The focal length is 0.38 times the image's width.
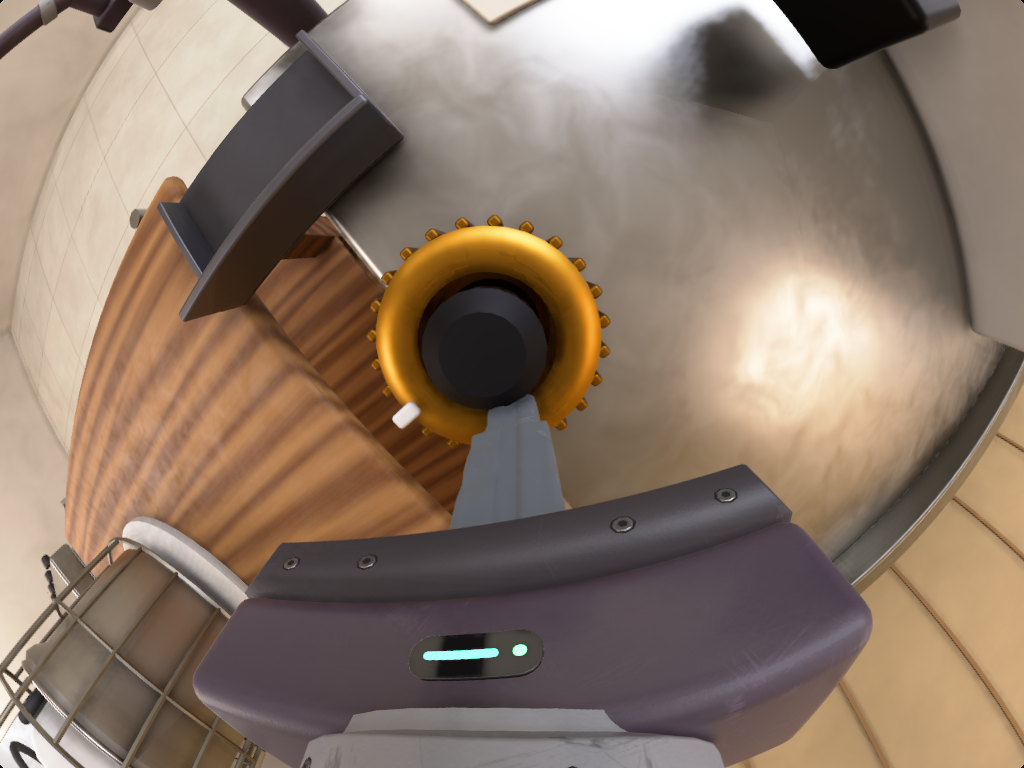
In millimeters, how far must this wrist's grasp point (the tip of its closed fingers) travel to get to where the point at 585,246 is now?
154

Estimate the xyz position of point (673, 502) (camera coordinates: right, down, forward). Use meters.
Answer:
(0.030, 0.022, 0.066)

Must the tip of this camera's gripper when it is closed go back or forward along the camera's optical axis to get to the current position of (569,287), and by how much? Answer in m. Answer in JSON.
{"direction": "back", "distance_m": 0.020}

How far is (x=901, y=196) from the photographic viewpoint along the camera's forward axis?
0.23 m

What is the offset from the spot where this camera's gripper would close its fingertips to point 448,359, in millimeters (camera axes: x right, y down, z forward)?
(-28, -27, -29)

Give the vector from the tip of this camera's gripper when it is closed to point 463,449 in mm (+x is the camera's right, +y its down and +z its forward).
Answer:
(-99, 114, 571)

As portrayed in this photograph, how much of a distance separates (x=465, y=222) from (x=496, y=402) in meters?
0.08

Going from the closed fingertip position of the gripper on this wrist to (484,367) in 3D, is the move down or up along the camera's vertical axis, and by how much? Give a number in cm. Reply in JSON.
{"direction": "up", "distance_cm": 2.4}

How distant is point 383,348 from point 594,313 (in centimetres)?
10.0

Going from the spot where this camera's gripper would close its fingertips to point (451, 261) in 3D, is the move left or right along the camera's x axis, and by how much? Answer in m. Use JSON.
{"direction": "left", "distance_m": 0.029}

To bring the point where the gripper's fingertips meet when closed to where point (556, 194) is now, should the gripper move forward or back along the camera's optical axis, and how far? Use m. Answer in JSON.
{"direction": "forward", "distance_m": 0.071}

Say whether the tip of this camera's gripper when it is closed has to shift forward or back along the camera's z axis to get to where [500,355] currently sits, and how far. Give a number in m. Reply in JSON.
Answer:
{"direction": "back", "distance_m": 0.030}

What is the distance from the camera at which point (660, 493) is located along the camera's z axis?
0.228 ft

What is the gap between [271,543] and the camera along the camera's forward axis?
14.85 inches

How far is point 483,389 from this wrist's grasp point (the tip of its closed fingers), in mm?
33

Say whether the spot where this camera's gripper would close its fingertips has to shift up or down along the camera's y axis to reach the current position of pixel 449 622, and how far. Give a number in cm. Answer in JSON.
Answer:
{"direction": "down", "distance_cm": 1.9}

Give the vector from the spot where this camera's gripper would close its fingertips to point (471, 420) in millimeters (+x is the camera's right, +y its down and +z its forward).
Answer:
(-22, 1, 1)

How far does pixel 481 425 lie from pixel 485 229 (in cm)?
9.2

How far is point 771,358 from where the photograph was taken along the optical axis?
29.4 centimetres

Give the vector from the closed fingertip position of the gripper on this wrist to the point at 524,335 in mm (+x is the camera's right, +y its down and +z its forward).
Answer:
(3, -37, -32)
